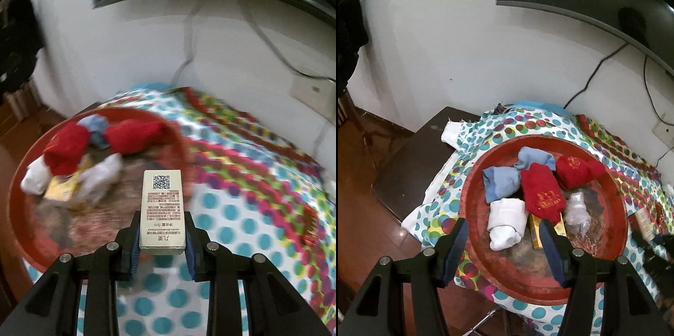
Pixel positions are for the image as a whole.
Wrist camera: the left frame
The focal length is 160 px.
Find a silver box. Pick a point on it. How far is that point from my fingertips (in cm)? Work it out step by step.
Where the fingertips would meet: pixel (164, 219), depth: about 12.9 cm
Silver box: pixel (162, 207), depth: about 10.5 cm
Forward = object depth - fingertip depth = 10.5 - 12.9 = -2.4 cm
Right of the fingertips: about -0.1 cm
Down from the fingertips: about -1.5 cm
Straight-line distance = sqrt(forward^2 + right^2 + down^2) = sqrt((-2.4)^2 + (-0.1)^2 + (-1.5)^2) = 2.8 cm
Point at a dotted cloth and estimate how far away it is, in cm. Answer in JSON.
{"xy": [253, 181], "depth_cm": 22.8}
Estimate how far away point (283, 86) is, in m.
0.21
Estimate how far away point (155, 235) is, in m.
0.09
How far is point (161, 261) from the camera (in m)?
0.17
